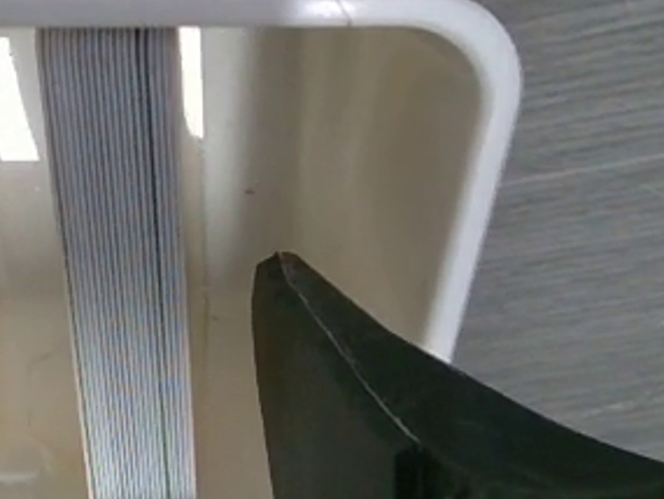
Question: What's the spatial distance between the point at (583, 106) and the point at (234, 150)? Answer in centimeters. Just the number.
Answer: 7.2

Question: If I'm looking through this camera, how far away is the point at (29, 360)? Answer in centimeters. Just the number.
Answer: 18.1

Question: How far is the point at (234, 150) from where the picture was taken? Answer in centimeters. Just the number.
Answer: 18.4

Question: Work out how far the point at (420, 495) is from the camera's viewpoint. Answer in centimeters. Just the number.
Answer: 7.0

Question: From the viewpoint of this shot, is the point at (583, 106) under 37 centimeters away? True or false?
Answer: True.

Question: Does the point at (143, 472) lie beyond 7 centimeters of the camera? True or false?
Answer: True.

